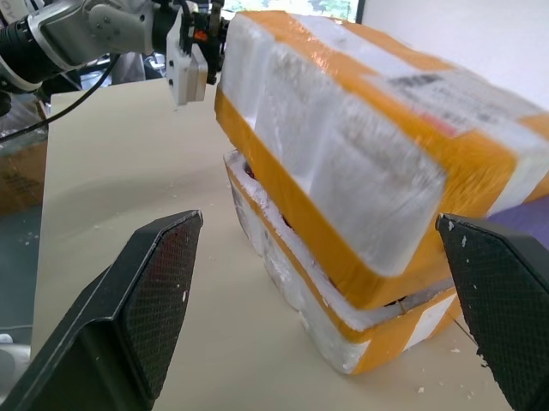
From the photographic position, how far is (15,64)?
0.337 m

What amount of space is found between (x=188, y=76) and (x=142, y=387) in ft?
0.942

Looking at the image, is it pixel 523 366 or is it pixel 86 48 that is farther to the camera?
pixel 86 48

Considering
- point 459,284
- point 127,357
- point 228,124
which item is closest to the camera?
point 127,357

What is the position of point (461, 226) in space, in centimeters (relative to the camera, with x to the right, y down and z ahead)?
(5.2, 0.6, 9.1)

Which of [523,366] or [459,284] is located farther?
[459,284]

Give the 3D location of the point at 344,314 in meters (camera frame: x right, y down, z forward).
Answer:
(0.053, 0.079, 0.244)

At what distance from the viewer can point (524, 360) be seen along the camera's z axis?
0.066 meters

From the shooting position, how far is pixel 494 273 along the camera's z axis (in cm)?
7.5

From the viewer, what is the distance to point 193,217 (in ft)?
0.318

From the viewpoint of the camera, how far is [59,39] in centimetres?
32.5

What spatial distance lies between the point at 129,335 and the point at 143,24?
13.35 inches

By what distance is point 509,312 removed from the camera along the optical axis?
0.229 feet

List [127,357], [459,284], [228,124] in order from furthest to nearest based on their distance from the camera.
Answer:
[228,124] → [459,284] → [127,357]

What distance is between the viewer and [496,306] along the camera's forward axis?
0.244ft

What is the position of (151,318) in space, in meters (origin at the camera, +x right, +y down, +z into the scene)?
(-0.024, 0.023, 0.067)

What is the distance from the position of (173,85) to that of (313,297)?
226mm

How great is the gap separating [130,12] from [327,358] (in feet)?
1.207

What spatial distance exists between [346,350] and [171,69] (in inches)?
10.99

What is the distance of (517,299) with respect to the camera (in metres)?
0.068

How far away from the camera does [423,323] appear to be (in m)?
0.281

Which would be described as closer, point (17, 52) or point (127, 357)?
point (127, 357)

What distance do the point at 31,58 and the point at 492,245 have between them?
1.374ft
